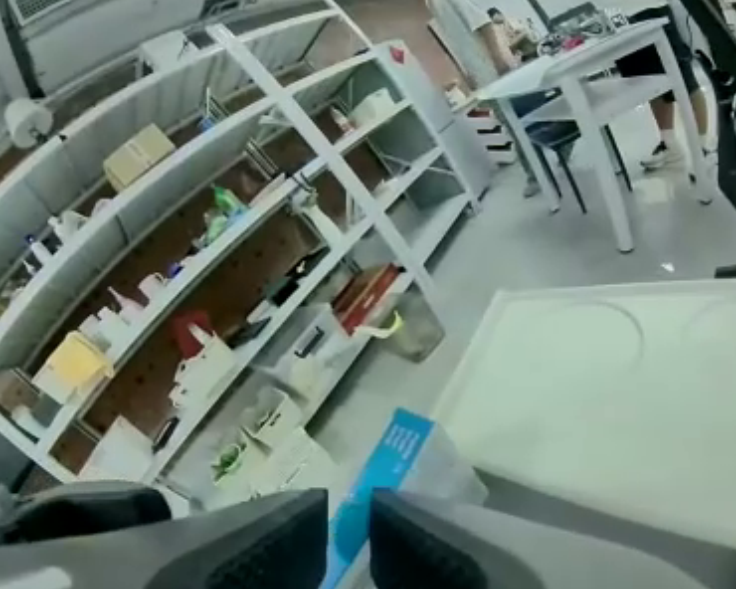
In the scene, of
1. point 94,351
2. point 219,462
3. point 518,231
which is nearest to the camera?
point 94,351

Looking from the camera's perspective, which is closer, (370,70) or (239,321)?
(239,321)

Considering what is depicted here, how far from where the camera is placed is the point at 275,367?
4.183 feet

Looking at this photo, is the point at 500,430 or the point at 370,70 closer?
the point at 500,430

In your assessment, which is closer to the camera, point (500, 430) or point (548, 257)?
point (500, 430)

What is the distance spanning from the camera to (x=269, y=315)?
1393 mm

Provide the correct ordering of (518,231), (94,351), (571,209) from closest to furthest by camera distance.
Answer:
(94,351), (571,209), (518,231)

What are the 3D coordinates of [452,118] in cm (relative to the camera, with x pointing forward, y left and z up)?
(241.4, -72.4, 152.3)

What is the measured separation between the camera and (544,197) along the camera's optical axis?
6.164 ft

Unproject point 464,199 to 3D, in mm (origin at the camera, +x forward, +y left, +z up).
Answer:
(2302, -754, 751)

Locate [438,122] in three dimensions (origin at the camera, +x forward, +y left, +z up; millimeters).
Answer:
(2262, -563, 1381)

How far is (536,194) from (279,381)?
2.130 metres

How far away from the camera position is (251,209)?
1.316m

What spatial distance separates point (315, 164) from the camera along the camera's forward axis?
1527 mm

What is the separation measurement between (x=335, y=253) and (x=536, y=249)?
1.078m

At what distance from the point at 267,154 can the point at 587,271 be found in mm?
2053

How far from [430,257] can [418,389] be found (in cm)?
123.3

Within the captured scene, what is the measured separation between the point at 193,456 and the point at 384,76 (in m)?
2.907

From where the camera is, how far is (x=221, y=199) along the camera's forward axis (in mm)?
1470

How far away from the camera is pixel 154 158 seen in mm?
1067

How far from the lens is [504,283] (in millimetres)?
1493

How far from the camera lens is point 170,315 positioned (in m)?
1.566

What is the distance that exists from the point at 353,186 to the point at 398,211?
1.072 meters
